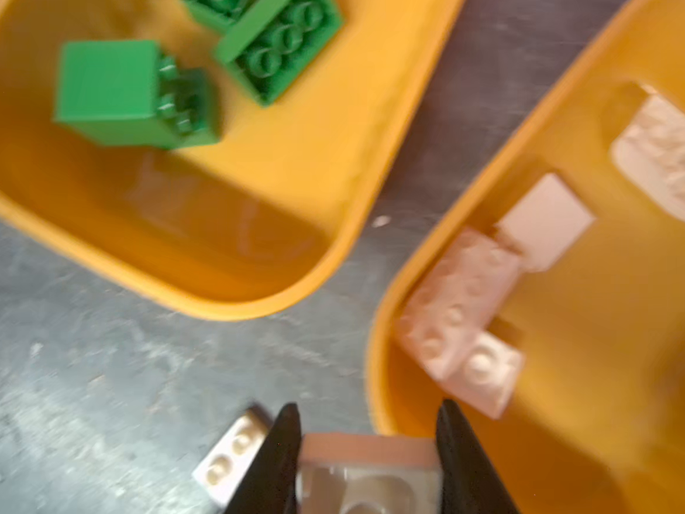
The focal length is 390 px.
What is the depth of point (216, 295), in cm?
15.0
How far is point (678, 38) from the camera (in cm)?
20.0
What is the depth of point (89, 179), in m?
0.20
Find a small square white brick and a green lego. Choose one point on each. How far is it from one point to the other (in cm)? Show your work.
Small square white brick: at (548, 217), depth ≈ 20.1 cm
Green lego: at (291, 21), depth ≈ 20.1 cm
Difference in the image plane ≈ 16.1 cm
Depth difference = 20.1 − 20.1 = 0.0 cm
Distance = √(difference in the image plane² + depth difference²) = √(16.1² + 0.0²) = 16.1 cm
